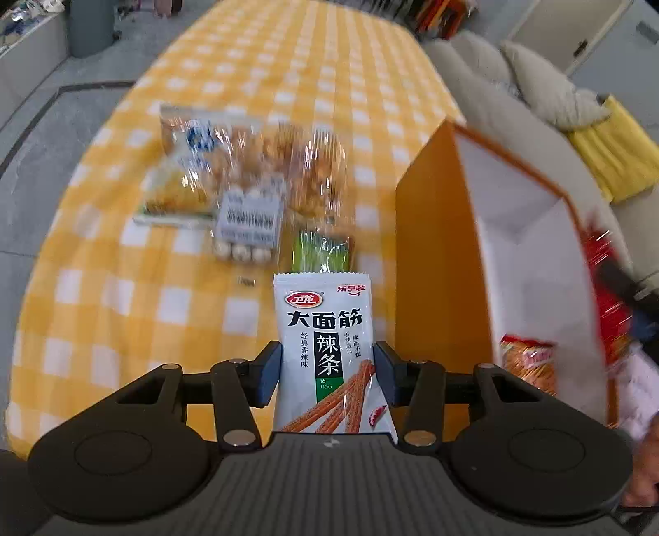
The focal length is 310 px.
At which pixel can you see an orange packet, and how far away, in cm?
[529, 363], 26.8 cm

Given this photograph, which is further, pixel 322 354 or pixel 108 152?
pixel 108 152

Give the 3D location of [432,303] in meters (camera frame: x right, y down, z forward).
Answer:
(0.077, 0.021, 0.224)

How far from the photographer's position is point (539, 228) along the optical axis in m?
0.34

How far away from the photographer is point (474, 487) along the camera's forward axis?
0.137 feet

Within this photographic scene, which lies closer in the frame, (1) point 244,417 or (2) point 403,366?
(1) point 244,417

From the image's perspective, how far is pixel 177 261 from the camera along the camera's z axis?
0.23m

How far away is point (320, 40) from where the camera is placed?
0.50 m

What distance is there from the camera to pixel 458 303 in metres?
0.19

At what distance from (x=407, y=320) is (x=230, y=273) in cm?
15.3

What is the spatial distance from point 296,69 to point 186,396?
19.24 inches

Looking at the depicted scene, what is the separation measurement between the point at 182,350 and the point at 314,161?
204 mm

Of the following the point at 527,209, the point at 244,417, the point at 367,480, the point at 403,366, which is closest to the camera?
the point at 367,480

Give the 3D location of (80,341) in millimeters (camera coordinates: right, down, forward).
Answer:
(-190, 50, 172)

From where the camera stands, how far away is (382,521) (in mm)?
38

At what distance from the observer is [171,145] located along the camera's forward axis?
24.0 cm

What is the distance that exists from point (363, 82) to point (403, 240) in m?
0.33

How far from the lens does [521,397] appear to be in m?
0.07
